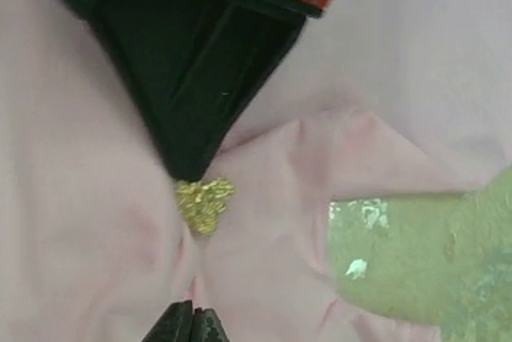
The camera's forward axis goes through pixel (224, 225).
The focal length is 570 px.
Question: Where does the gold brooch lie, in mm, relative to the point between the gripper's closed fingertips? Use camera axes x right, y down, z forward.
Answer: (-2, -36, 107)

